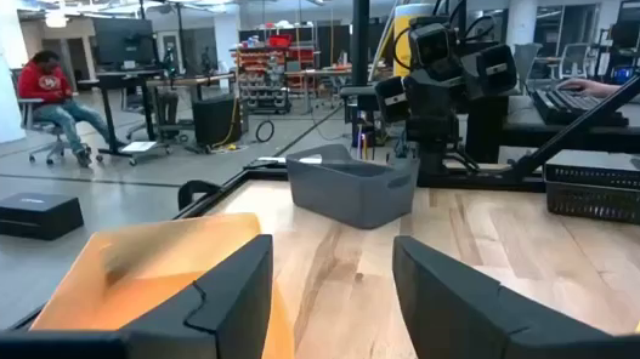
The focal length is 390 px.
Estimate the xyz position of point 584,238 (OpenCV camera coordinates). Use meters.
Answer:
(0.367, 0.082, 0.564)

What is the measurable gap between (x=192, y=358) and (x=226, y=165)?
11.002 ft

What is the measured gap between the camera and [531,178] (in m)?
0.758

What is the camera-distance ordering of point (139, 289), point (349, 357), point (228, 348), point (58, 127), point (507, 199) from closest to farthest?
point (228, 348) < point (349, 357) < point (139, 289) < point (507, 199) < point (58, 127)

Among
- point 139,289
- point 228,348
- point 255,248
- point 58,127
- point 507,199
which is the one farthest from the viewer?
point 58,127

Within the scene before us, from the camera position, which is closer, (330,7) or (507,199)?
(507,199)

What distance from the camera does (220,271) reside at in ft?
0.265

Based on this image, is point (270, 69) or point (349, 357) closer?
point (349, 357)

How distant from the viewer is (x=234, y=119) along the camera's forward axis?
3854 mm

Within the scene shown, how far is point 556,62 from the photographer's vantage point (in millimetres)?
4166

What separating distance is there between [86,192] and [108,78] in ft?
3.676

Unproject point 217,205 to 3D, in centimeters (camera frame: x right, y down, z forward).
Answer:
(-19.0, 4.9, 72.0)

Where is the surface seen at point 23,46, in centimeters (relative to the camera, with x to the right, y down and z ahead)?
(-342.9, -153.9, 432.0)

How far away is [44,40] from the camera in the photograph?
4473 millimetres

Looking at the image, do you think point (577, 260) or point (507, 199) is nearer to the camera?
point (577, 260)

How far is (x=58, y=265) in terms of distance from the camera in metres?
2.022

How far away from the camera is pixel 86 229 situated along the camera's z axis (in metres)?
2.378

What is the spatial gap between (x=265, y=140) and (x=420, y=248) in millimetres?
3879

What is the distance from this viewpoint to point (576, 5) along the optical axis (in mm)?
4018

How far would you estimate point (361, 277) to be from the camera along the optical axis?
1.569 feet

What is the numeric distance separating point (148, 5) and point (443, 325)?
5.221 meters

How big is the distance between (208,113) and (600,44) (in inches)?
154.24

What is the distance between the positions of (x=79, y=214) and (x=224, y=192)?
2251 millimetres
